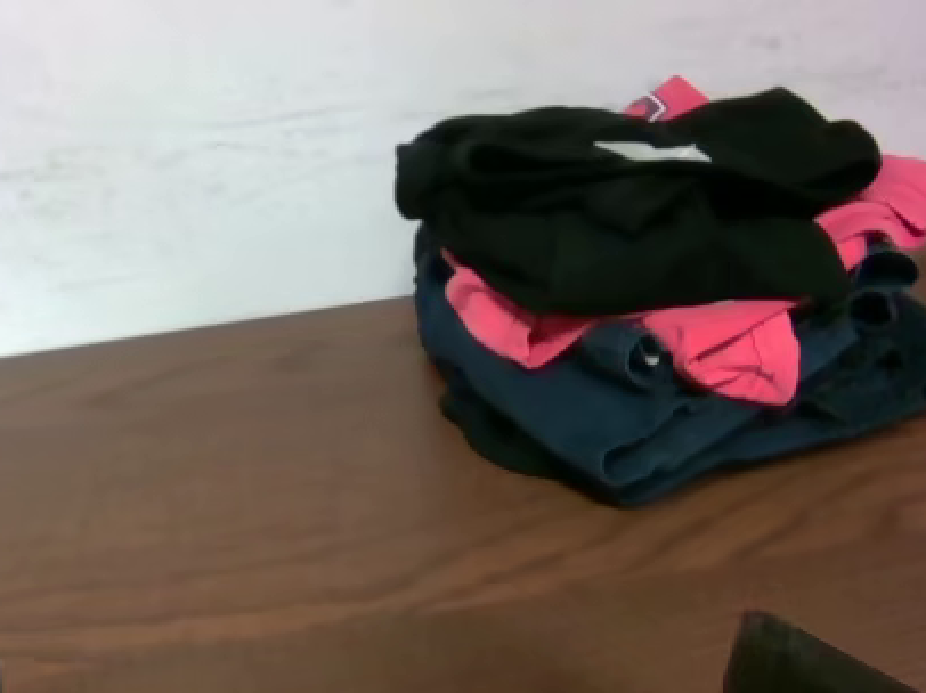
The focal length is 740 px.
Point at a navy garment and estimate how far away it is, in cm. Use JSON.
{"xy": [562, 422], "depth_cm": 35.4}
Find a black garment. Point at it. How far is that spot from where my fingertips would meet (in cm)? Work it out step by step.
Where the fingertips would meet: pixel (353, 678), depth ≈ 9.5 cm
Black garment: pixel (603, 235), depth ≈ 33.9 cm
Ahead = object depth - fingertip depth = 33.9 - 9.5 = 24.4 cm
Right of the fingertips ≈ 11.4 cm
Down from the fingertips ≈ -11.3 cm
Total distance = √(ahead² + right² + down²) = √(24.4² + 11.4² + (-11.3)²) = 29.2 cm
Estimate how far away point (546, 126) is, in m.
0.411
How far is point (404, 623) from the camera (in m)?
0.323
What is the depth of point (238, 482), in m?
0.427
